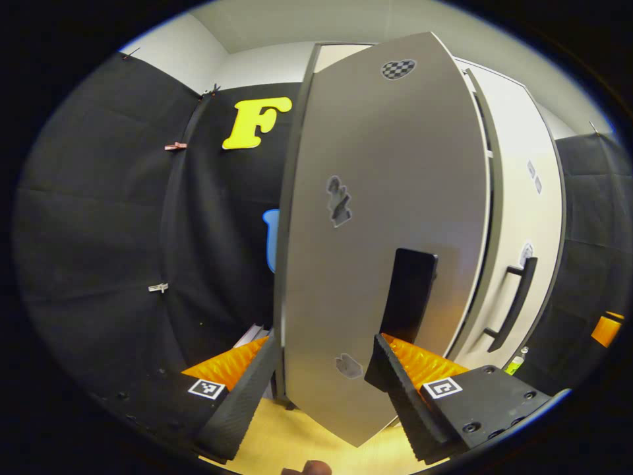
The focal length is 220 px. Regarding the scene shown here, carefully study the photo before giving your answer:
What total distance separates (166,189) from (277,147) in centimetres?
56.6

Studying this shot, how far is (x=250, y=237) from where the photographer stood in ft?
2.817

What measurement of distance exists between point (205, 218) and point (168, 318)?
596 mm

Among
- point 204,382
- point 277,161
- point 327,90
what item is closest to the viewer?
point 204,382

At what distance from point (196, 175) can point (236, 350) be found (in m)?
0.975

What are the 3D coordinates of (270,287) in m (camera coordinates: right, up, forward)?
(-0.201, -0.248, 0.879)

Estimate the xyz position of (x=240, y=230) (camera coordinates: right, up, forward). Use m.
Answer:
(-0.325, 0.034, 0.857)

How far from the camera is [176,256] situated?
831mm

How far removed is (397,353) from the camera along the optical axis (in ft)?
0.346

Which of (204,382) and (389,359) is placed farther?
(389,359)

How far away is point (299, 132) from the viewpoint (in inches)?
12.60

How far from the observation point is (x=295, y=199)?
0.333 metres

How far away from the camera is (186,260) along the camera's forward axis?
33.28 inches

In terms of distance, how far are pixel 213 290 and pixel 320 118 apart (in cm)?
91.2

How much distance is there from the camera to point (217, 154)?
831 mm

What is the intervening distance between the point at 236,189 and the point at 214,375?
2.876 feet

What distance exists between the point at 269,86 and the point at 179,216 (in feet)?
2.818

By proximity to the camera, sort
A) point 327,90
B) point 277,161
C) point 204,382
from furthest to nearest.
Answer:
point 277,161 > point 327,90 > point 204,382

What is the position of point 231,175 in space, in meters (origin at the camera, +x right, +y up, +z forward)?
(-0.377, 0.310, 0.838)

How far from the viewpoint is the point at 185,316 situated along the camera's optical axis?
83.9 cm

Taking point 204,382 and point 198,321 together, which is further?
point 198,321

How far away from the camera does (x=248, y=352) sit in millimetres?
109

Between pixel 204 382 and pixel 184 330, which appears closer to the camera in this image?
pixel 204 382
